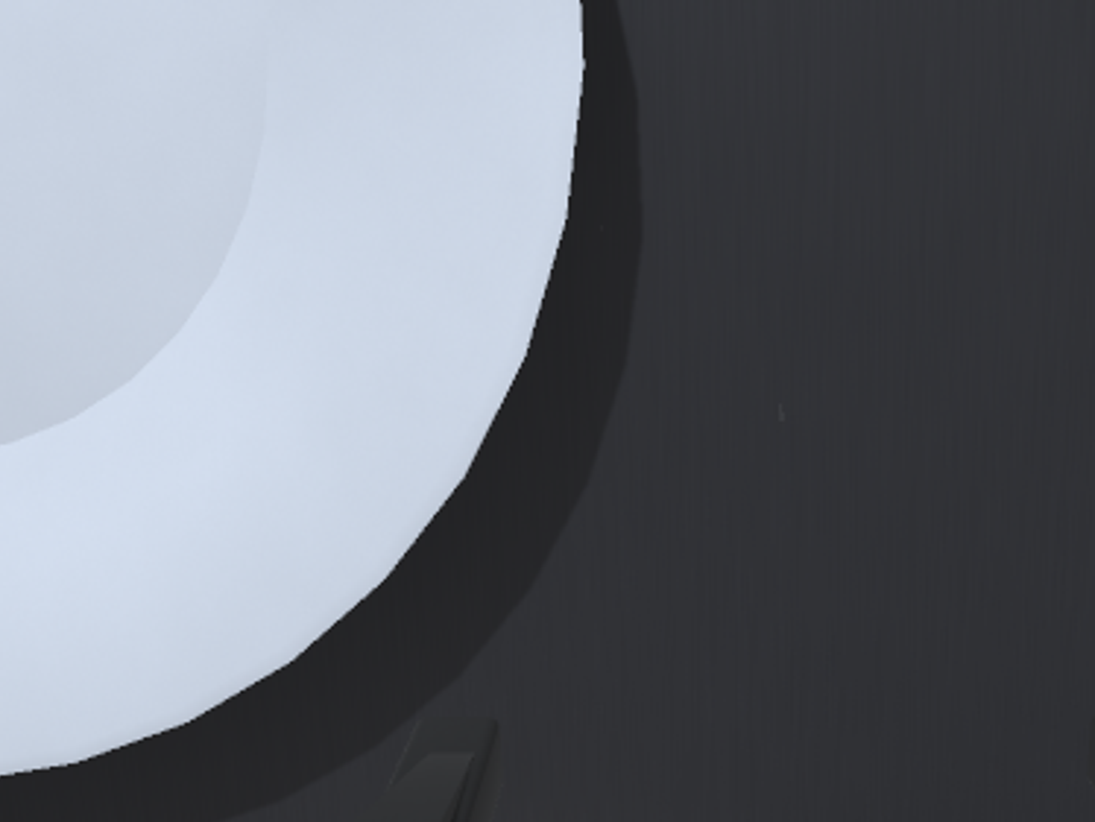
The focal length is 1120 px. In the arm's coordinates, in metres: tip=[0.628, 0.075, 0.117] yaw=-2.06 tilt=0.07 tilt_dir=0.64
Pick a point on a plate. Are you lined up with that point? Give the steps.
Plate: pixel (139, 270)
Where the gripper would land: (786, 518)
Gap right in the image ≈ -0.110 m
Gap up in the image ≈ 0.045 m
Image right, in the arm's axes = (cos(yaw), sin(yaw)) = (cos(-2.06), sin(-2.06)) = (-0.470, -0.883)
Image up, in the arm's axes = (-sin(yaw), cos(yaw)) = (0.883, -0.470)
Move = gap right × image right + gap up × image up = -0.110 × (-0.470, -0.883) + 0.045 × (0.883, -0.470) = (0.091, 0.076) m
Goal = tip + move = (0.628, 0.075) + (0.091, 0.076) = (0.719, 0.151) m
Distance to move = √(0.091² + 0.076²) = 0.119 m
Lined up (within 0.02 m)? 0.119 ≥ 0.02, so no
